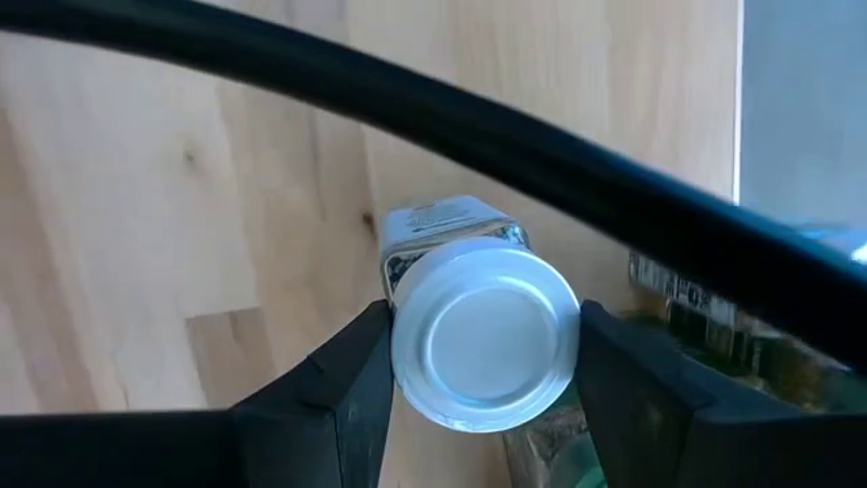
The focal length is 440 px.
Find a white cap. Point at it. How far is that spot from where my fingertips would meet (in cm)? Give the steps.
Where the fingertips would meet: at (482, 321), depth: about 10.9 cm
White cap: at (485, 320), depth: about 9.6 cm
Forward = object depth - fingertip depth = 9.6 - 10.9 = -1.3 cm
Right of the fingertips: about 0.0 cm
Down from the fingertips: about -0.2 cm
Total distance = sqrt(forward^2 + right^2 + down^2) = sqrt((-1.3)^2 + 0.0^2 + (-0.2)^2) = 1.3 cm
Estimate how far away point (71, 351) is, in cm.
25.3
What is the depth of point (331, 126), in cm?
25.1
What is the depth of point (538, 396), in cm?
10.0
